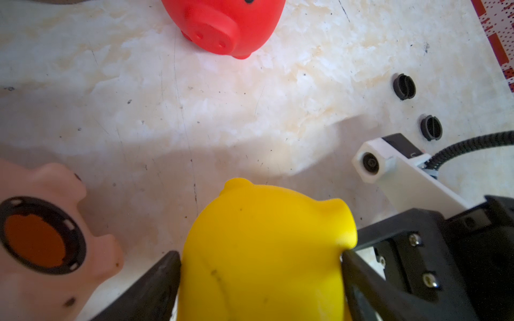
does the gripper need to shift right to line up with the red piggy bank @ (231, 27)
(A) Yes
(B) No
B

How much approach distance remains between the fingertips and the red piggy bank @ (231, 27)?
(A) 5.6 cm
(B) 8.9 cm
B

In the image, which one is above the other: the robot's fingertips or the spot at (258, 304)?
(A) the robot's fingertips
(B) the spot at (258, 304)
A

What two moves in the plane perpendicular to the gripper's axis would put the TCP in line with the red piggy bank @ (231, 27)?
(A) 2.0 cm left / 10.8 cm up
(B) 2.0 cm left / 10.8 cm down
A

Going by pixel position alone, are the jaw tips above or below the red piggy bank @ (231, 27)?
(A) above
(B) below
B

